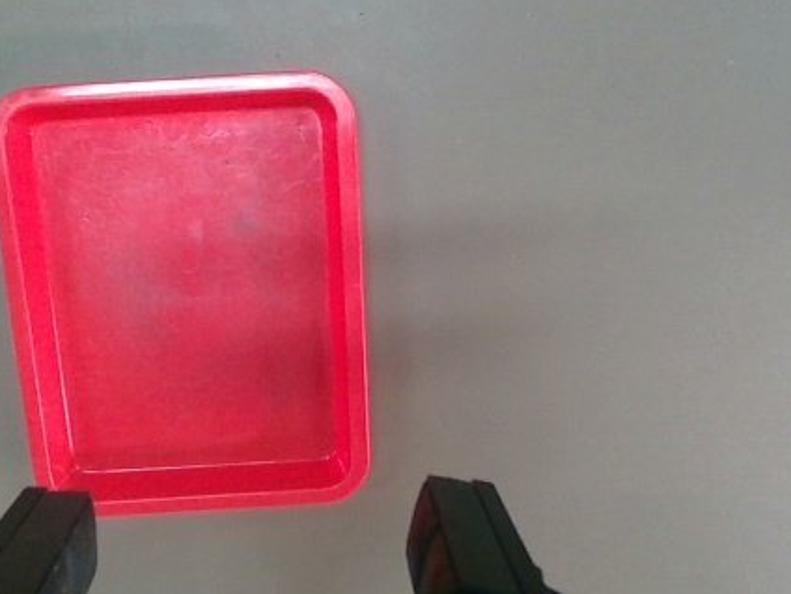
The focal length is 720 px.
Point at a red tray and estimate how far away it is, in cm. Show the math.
Position in the image: (181, 230)
Edge pixels: (168, 80), (193, 509)
Size in the image = √((193 - 168)² + (509 - 80)²) = 430 px
True size ≈ 33.1 cm
Distance from the camera = focal length · true size / size in the image = 720 · 33.1 / 430 = 55.4 cm
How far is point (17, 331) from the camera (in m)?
0.545
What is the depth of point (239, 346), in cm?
57.8
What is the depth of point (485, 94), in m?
0.542
